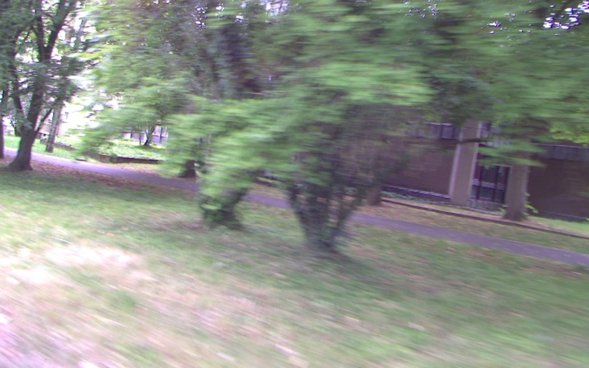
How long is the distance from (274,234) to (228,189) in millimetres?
5235

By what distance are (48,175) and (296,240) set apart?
9915mm

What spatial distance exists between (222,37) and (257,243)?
362 centimetres

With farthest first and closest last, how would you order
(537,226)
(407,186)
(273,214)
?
(407,186) → (537,226) → (273,214)

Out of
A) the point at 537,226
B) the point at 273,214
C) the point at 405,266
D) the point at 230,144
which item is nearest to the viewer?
the point at 230,144

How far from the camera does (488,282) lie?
738cm

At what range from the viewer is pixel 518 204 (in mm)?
16732

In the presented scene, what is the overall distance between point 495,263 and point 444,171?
42.9 ft

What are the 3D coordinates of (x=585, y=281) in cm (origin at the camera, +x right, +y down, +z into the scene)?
(510, 164, 846)

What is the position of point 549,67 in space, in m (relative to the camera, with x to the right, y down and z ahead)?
(2.48, -1.09, 4.59)

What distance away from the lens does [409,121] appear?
14.1ft

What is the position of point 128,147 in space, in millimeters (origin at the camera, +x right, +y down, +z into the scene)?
(-10301, -2203, 29131)

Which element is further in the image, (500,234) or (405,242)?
(500,234)

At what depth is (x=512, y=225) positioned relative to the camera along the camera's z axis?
15905mm

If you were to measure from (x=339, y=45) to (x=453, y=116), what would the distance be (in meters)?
9.85

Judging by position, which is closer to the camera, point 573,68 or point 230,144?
point 230,144

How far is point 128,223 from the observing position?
807 centimetres

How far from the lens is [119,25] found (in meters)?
6.33

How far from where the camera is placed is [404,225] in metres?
13.1

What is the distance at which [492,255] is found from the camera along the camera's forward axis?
988 cm

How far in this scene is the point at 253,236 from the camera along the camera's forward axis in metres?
8.98

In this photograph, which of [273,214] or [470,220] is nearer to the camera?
[273,214]

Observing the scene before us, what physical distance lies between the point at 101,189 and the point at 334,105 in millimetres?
10238
